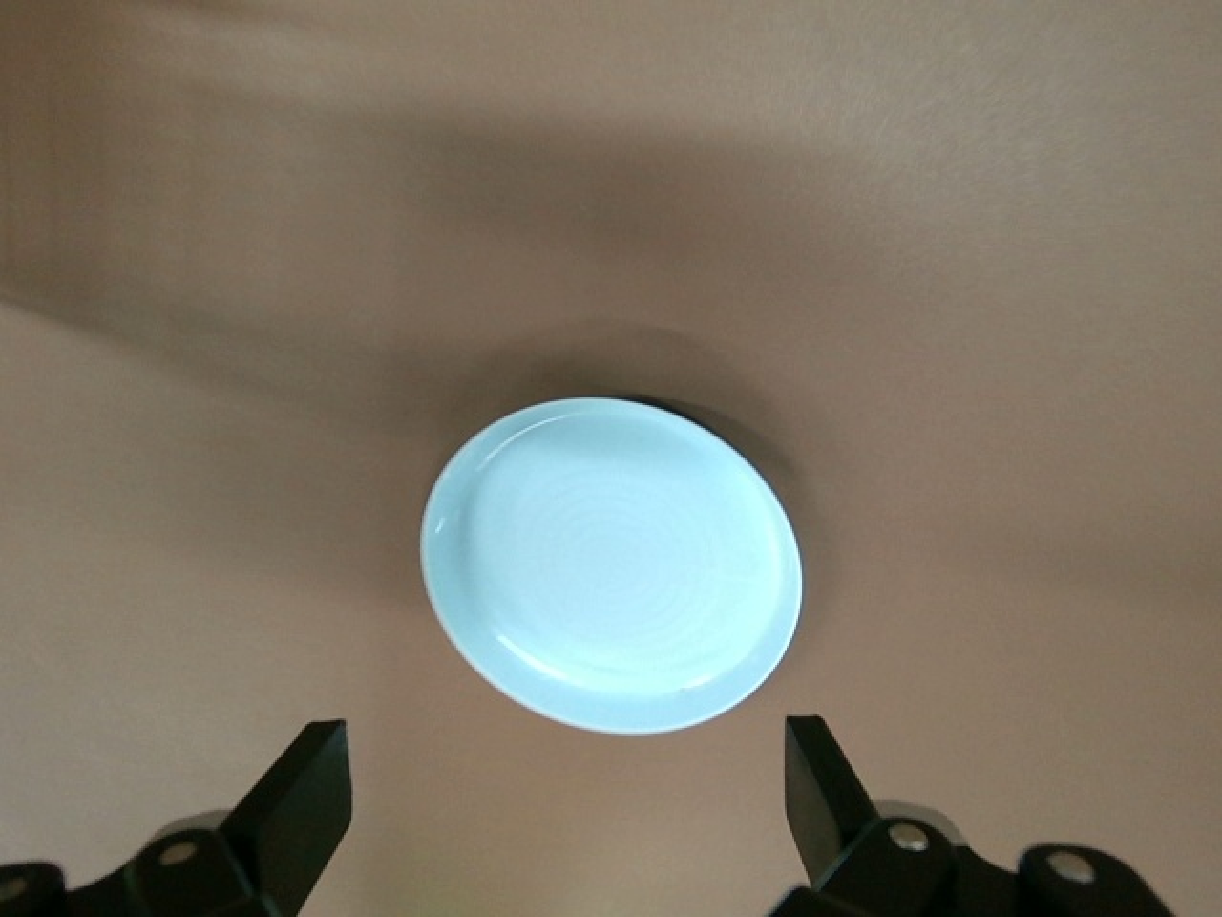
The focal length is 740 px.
| distance from camera to the plate | 36.2 cm |
| the plate est. width | 18.4 cm |
